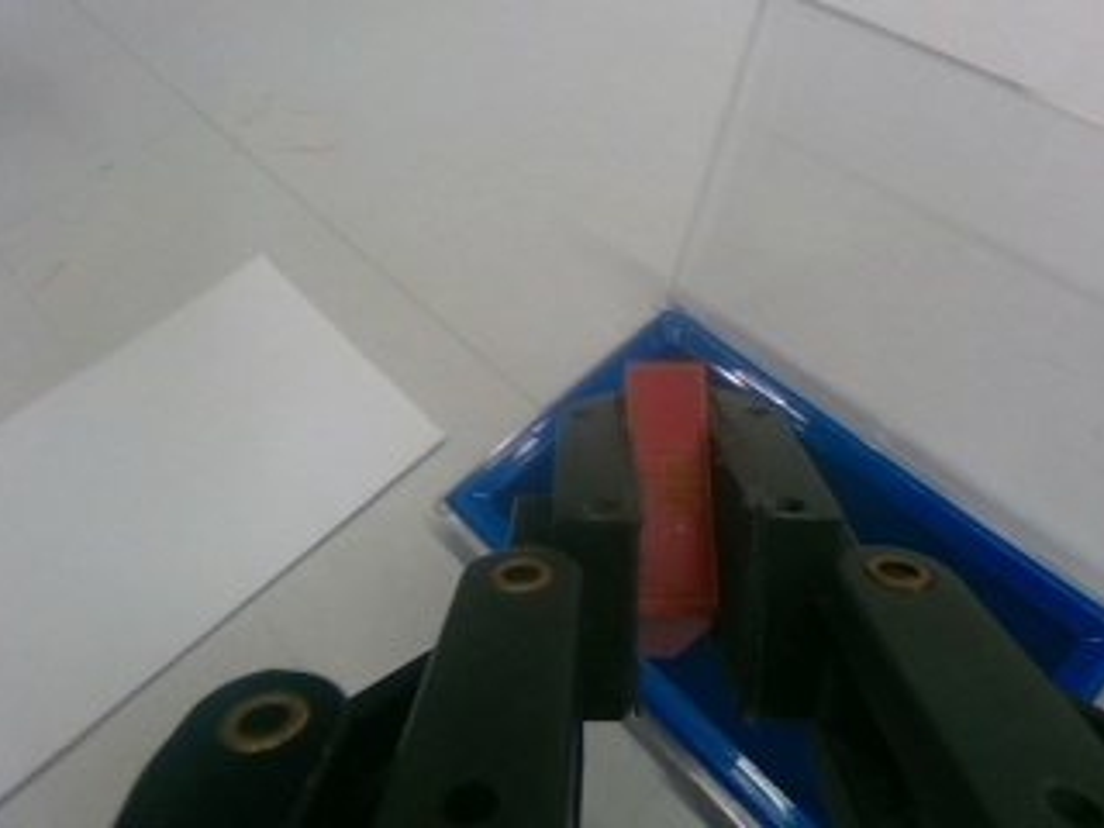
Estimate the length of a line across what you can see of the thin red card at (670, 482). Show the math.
Real size ≈ 4.0 cm
Edges: (665, 359), (677, 649)
Size in the image = √((677 − 665)² + (649 − 359)²) = 290 px
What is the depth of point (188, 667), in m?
0.185
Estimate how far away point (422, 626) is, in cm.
18.5
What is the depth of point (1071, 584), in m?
0.159
